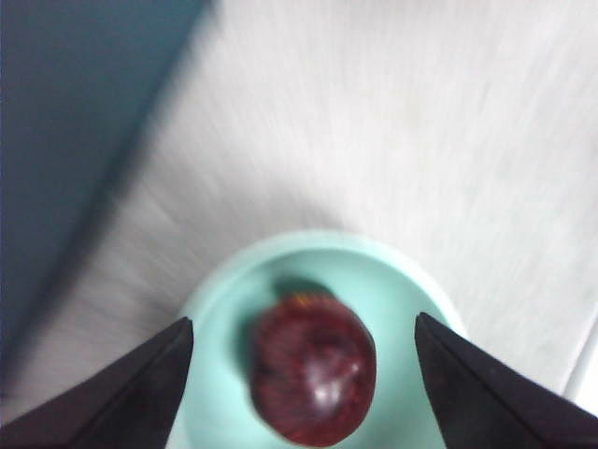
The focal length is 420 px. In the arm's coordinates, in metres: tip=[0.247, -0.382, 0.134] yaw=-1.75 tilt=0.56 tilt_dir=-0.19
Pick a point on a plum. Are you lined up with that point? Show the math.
Plum: at (313, 368)
Where the gripper would land: (308, 322)
Offset right in the picture ≈ 0.002 m
Offset up in the picture ≈ -0.017 m
Picture right, in the arm's axes = (cos(yaw), sin(yaw)) = (cos(-1.75), sin(-1.75)) = (-0.178, -0.984)
Picture up, in the arm's axes = (-sin(yaw), cos(yaw)) = (0.984, -0.178)
Move = offset right * picture right + offset up * picture up = 0.002 * (-0.178, -0.984) + (-0.017) * (0.984, -0.178) = (-0.017, 0.001) m
New position = tip + move = (0.247, -0.382) + (-0.017, 0.001) = (0.230, -0.381) m
Length of the move = sqrt((-0.017)^2 + 0.001^2) = 0.017 m
Lined up (within 0.02 m)? 0.017 < 0.02, so yes
